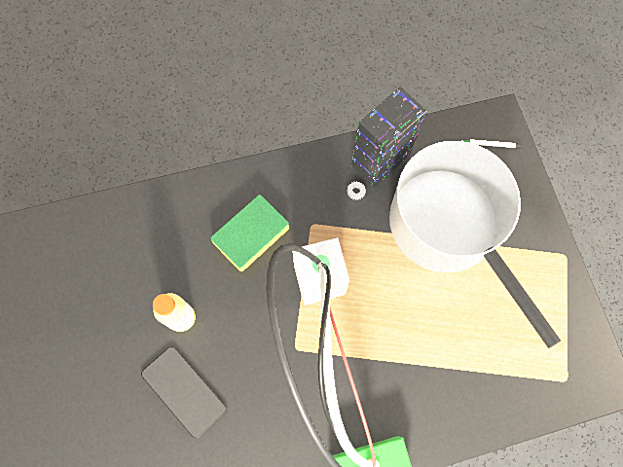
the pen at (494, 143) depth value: 107 cm.
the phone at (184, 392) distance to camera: 93 cm.
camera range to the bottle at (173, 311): 87 cm.
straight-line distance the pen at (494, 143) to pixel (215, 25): 136 cm.
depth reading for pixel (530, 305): 85 cm.
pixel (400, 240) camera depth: 98 cm.
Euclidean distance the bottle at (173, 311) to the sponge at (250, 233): 19 cm.
